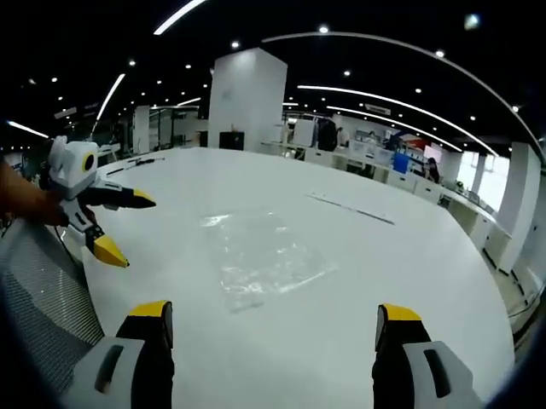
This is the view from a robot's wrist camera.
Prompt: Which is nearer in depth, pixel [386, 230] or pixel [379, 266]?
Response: pixel [379, 266]

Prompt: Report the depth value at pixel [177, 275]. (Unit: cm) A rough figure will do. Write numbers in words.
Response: twenty-two centimetres

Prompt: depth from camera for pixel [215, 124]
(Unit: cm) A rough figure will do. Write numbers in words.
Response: two hundred sixty-one centimetres

